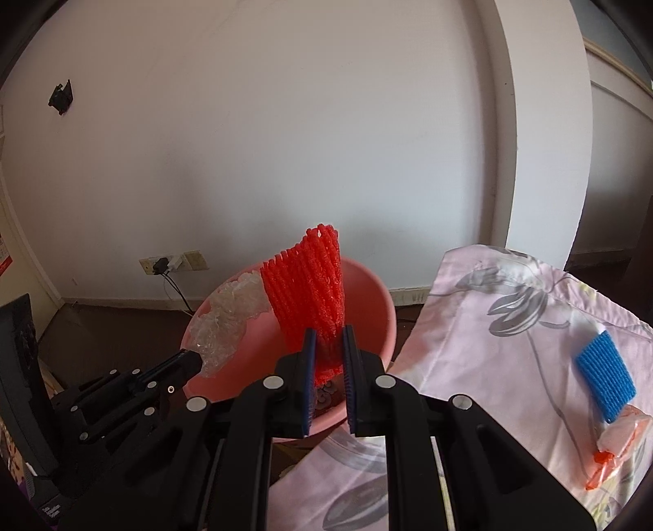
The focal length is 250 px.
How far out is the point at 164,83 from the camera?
0.46m

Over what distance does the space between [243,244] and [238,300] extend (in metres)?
0.66

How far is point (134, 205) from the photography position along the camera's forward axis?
0.76 m

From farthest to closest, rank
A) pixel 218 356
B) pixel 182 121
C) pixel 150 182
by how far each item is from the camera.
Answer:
pixel 150 182, pixel 182 121, pixel 218 356

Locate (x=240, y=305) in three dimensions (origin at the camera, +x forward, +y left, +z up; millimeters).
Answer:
(189, 69, -29)

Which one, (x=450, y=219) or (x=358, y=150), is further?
(x=450, y=219)

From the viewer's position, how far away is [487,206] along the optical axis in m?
0.59

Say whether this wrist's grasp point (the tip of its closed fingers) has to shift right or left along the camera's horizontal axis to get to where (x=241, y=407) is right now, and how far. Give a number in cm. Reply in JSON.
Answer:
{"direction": "left", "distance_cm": 2.8}

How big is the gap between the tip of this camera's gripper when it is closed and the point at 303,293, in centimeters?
3.0

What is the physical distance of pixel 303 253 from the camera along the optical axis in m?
0.15

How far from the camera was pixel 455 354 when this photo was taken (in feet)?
0.64

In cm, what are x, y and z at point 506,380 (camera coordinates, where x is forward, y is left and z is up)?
(16.2, -15.4, -9.6)

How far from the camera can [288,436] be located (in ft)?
0.22

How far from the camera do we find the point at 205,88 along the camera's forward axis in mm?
484

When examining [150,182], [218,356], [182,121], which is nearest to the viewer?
[218,356]

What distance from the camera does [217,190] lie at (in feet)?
2.27

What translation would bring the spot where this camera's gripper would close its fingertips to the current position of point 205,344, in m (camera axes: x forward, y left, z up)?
(0.045, 0.097, -0.022)

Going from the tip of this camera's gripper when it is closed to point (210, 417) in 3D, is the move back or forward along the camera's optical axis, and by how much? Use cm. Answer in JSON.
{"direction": "back", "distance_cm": 6.6}

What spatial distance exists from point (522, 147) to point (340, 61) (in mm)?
447

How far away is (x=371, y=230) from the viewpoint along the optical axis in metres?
0.71

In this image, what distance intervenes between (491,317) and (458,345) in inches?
2.09

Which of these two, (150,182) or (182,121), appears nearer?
(182,121)

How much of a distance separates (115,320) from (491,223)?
6.615 ft

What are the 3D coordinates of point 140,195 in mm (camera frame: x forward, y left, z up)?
(725, 707, 279)

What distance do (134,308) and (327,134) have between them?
1.51 meters

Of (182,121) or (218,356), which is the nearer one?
(218,356)

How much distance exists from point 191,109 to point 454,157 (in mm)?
720
